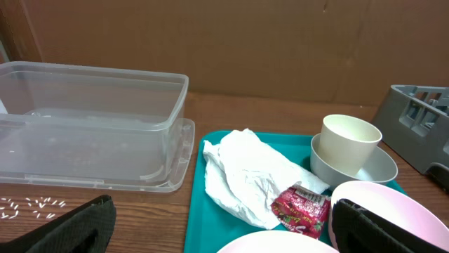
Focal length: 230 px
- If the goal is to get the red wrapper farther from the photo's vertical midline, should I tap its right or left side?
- left
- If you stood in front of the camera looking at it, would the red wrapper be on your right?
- no
